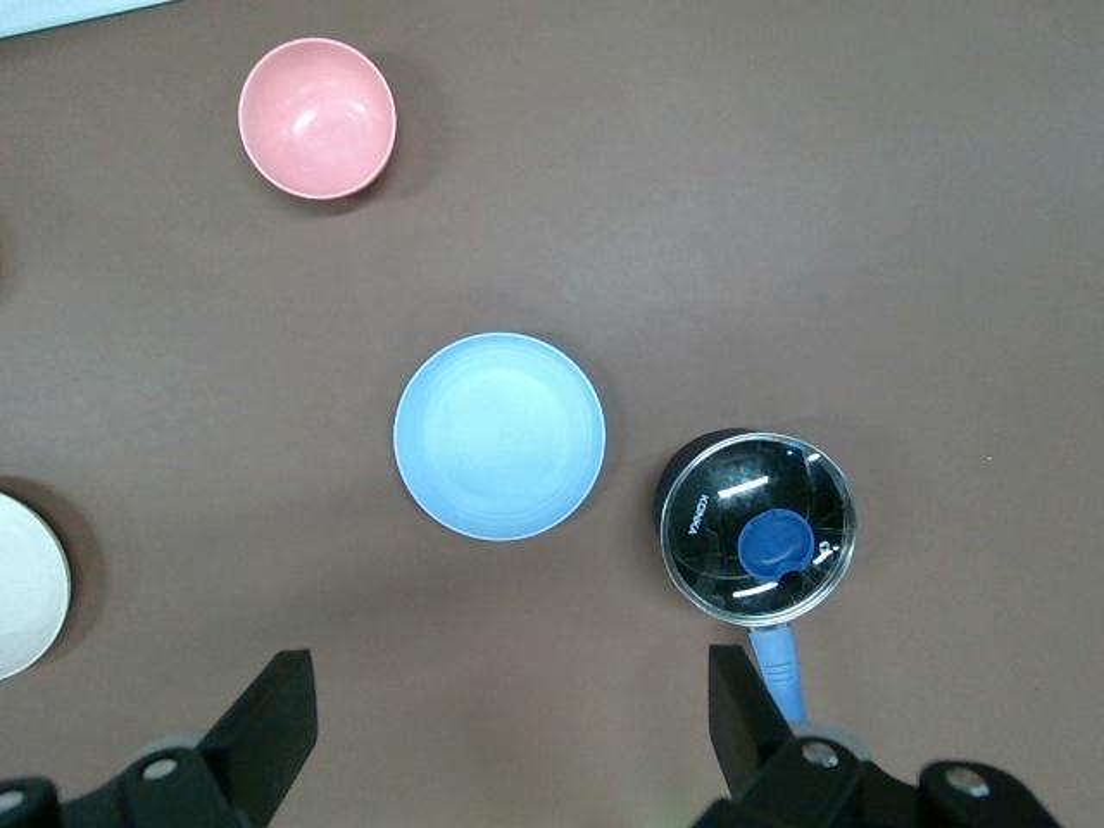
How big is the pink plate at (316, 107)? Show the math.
True span ≈ 13.5 cm
Edges: (317, 38), (317, 197)
Apparent span = 197 − 38 = 159 px
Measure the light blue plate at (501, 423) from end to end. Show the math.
True span ≈ 20.1 cm
Edges: (394, 437), (604, 437)
Apparent span = 604 − 394 = 210 px
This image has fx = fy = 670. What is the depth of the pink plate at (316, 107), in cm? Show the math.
Distance from the camera = focal length × true span ÷ apparent span = 670 × 13.5 ÷ 159 = 56.9 cm
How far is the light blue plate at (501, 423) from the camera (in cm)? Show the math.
Distance from the camera = focal length × true span ÷ apparent span = 670 × 20.1 ÷ 210 = 64.1 cm
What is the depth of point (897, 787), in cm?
10.3
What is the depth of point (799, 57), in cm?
62.5
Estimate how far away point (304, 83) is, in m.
0.602
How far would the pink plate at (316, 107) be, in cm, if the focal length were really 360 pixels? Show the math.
Distance from the camera = focal length × true span ÷ apparent span = 360 × 13.5 ÷ 159 = 30.6 cm
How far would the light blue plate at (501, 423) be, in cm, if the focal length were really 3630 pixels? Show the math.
Distance from the camera = focal length × true span ÷ apparent span = 3630 × 20.1 ÷ 210 = 347.4 cm
